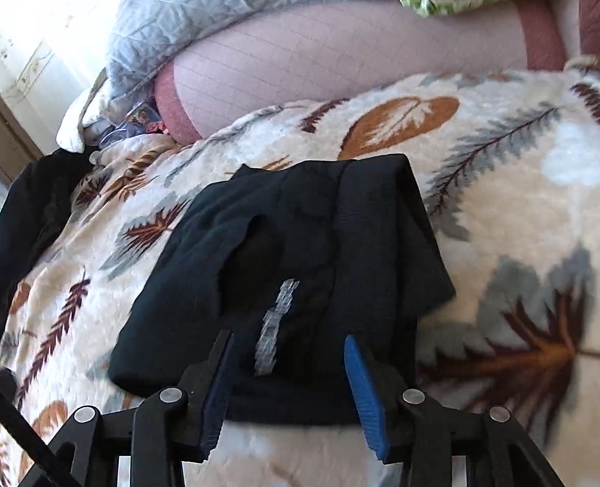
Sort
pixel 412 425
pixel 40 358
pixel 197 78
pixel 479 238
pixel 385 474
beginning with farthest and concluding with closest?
pixel 197 78
pixel 40 358
pixel 479 238
pixel 385 474
pixel 412 425

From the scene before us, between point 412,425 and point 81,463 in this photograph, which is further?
point 412,425

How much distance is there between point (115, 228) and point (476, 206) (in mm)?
462

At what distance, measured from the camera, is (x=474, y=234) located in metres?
0.18

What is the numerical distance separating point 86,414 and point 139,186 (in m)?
0.50

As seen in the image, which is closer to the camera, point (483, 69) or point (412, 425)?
point (412, 425)

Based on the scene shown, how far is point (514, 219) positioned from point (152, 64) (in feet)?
2.10

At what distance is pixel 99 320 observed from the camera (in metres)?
0.26

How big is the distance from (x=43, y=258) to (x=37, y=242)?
54 millimetres

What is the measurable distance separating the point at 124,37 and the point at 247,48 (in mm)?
266

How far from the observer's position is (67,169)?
1.962 feet

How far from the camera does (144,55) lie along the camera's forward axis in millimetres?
445

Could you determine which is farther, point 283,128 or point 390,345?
point 283,128

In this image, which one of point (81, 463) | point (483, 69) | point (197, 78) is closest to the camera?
point (81, 463)

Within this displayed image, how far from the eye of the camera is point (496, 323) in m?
0.14

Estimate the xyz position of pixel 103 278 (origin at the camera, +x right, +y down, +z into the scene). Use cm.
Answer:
(-24.3, 4.0, 31.1)

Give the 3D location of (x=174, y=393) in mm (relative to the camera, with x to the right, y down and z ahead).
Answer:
(-35, 42, 71)

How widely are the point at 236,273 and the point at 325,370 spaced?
0.258 ft

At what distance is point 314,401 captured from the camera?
13.2 centimetres

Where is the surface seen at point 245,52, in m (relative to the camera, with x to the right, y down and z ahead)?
(-0.088, -0.323, 0.426)

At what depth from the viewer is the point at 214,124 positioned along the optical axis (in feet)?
1.70

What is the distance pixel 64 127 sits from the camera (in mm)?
585

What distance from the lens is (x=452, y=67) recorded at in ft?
1.18
